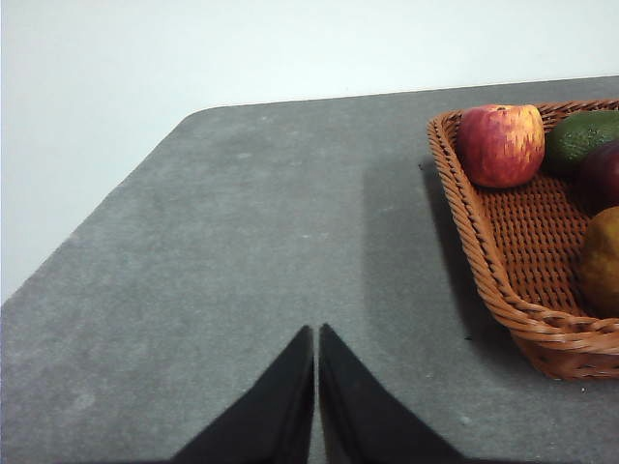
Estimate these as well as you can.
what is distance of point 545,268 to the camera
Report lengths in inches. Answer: Around 11.6 inches.
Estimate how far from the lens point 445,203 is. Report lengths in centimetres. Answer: Around 39.5 centimetres.
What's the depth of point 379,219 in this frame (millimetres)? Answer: Around 385 millimetres.
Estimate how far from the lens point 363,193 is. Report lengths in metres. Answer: Around 0.427 metres.
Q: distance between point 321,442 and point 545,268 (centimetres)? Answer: Around 18.7 centimetres.
